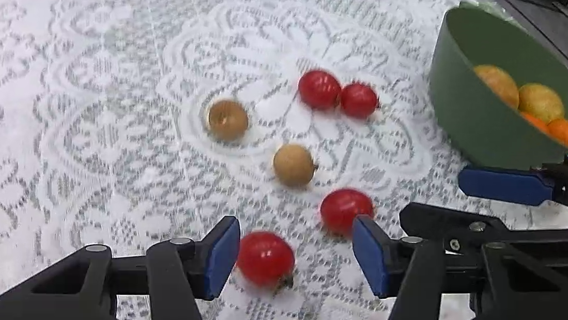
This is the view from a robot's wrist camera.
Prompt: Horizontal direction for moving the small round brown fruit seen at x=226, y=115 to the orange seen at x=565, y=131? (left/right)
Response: right

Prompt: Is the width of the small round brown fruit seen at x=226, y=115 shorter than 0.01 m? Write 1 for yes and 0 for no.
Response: 0

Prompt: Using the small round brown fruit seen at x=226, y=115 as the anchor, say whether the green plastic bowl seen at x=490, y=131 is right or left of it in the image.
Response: right

